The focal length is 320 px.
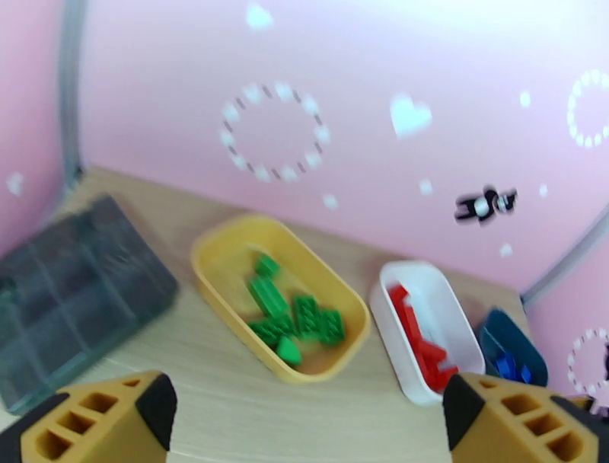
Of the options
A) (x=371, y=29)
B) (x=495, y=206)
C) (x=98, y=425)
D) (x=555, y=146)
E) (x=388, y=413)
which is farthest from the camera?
(x=495, y=206)

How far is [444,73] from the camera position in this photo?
38.9 cm

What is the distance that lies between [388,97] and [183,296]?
1.344ft

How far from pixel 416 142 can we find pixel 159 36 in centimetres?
43.2

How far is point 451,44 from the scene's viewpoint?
354 millimetres

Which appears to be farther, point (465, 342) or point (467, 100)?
point (465, 342)

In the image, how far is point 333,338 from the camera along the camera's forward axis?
1.456 ft

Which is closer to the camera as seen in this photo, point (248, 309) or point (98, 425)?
point (98, 425)

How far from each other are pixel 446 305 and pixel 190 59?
0.591m

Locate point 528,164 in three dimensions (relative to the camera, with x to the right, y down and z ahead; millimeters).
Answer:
(425, -141, 485)

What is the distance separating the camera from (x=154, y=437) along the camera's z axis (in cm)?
7.3

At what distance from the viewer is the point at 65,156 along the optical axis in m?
0.442

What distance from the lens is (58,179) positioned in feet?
1.477

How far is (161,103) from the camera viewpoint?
1.407ft

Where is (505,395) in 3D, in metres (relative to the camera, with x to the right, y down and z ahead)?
(0.055, 0.044, 0.067)

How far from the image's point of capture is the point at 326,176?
20.85 inches

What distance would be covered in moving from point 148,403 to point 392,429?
42.7cm

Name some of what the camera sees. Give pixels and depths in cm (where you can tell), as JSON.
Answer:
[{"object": "white tray", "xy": [396, 365], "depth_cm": 45.1}, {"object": "green legos", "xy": [298, 317], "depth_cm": 44.1}, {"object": "red legos", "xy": [419, 342]}, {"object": "blue legos", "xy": [509, 369], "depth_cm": 50.6}, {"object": "teal tray", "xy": [494, 327], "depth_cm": 57.9}, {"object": "dark organizer", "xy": [68, 298], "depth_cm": 28.8}]
